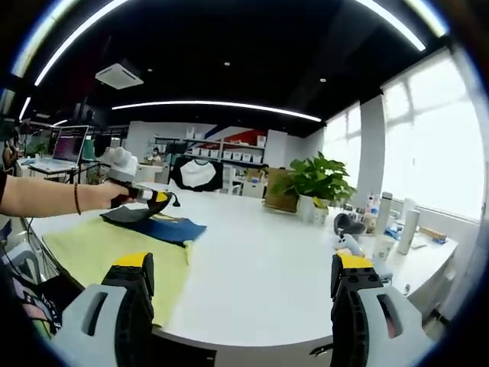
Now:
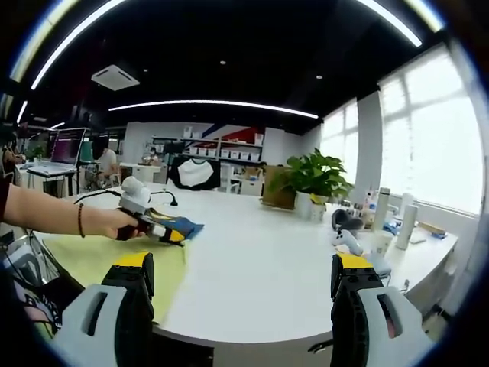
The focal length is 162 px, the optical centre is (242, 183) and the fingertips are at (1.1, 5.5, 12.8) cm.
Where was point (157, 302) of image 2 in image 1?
[157, 303]
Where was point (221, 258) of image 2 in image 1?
[224, 259]
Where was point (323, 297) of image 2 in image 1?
[325, 301]
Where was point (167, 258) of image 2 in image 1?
[169, 259]
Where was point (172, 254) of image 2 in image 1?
[174, 255]
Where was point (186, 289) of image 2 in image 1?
[188, 291]
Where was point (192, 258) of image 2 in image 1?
[194, 260]
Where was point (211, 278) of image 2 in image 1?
[214, 280]
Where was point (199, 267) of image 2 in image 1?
[201, 268]
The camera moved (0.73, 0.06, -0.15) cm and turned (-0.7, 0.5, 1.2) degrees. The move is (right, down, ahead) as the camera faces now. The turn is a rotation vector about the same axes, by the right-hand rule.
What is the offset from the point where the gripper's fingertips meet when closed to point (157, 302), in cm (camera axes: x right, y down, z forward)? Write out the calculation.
In image 1: (157, 303)
Lens distortion: too large to triangulate
Depth by eye ≈ 16.5 cm
Right of the camera ≈ -12.7 cm
Down from the camera ≈ 17.8 cm
Offset = (right, down, depth) − fingertips = (-12.7, 17.8, 16.5) − (1.1, 5.5, 12.8) = (-13.8, 12.3, 3.7) cm
Between the fingers? no
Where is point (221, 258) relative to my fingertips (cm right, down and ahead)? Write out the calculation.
In image 1: (224, 259)
Lens distortion: small
With the camera's turn undone = (224, 259) rotated by (0.7, -0.5, -1.2) degrees = (224, 257)
Disparity in x = 224 − 221 = 3 px, too small to triangulate
Depth by eye ≈ 34.1 cm
Right of the camera ≈ -4.7 cm
Down from the camera ≈ 17.2 cm
Offset = (right, down, depth) − fingertips = (-4.7, 17.2, 34.1) − (1.1, 5.5, 12.8) = (-5.8, 11.7, 21.3) cm
Between the fingers? no
